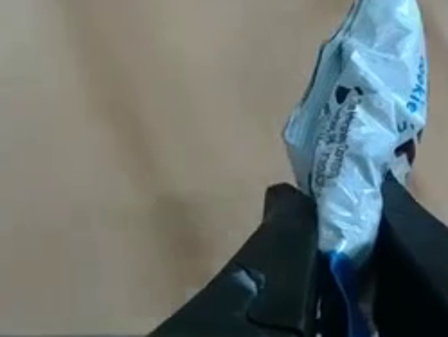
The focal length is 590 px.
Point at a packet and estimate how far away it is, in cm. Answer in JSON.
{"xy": [358, 119], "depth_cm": 10.5}
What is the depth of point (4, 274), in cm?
15.9
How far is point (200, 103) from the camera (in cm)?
19.6
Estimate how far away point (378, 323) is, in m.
0.09
